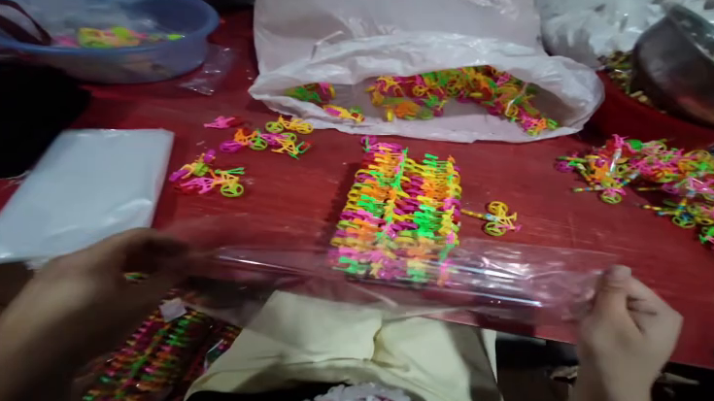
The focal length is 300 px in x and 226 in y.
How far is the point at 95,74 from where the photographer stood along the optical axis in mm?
575

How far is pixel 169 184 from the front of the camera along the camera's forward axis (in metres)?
0.47

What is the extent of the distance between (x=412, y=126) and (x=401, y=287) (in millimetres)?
454

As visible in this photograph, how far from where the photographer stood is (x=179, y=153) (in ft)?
1.72

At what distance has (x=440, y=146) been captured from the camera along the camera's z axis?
580 mm

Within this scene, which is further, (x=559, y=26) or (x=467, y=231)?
(x=559, y=26)

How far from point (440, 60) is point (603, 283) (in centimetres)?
40.6

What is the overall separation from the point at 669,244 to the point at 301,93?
2.462ft

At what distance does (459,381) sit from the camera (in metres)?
0.39

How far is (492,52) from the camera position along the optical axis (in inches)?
15.80

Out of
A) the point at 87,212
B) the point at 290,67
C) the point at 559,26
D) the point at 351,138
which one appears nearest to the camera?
the point at 87,212

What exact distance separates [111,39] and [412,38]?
687mm

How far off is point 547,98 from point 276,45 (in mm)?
582

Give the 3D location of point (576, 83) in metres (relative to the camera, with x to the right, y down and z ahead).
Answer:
(0.401, -0.282, 0.507)

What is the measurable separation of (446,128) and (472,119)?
7.8 centimetres

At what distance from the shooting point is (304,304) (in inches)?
16.80

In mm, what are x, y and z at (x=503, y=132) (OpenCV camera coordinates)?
(312, -191, 608)

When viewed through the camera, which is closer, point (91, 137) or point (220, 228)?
point (220, 228)

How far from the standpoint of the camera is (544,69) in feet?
1.50

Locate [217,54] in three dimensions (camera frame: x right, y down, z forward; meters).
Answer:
(-0.313, -0.440, 0.713)

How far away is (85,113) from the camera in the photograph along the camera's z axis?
0.58 metres

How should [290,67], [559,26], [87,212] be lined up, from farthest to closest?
[559,26]
[290,67]
[87,212]

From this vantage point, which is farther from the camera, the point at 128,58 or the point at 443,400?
the point at 128,58
